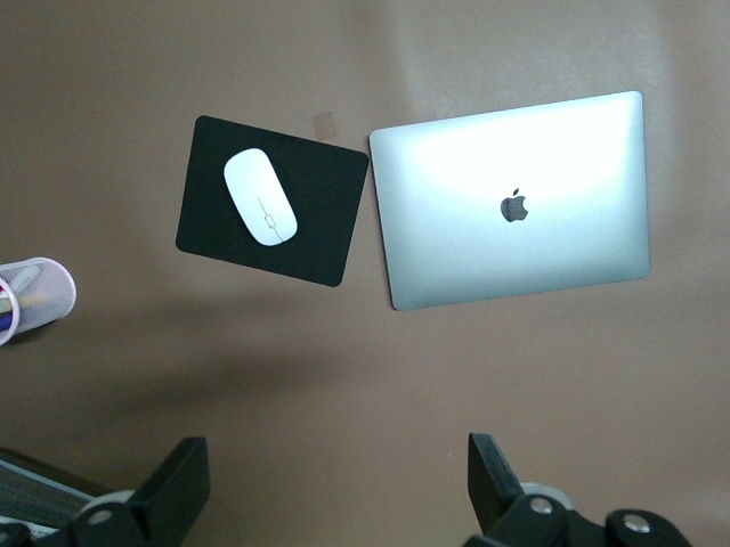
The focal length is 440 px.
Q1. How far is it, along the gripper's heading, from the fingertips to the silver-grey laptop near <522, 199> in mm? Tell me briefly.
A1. It's 348 millimeters.

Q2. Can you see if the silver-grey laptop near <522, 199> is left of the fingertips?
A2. no

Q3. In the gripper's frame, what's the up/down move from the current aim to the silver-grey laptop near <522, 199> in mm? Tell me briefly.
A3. The silver-grey laptop near <522, 199> is 121 millimeters up.

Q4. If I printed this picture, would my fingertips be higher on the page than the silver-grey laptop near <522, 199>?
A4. No.

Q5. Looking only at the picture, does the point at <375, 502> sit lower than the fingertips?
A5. Yes.

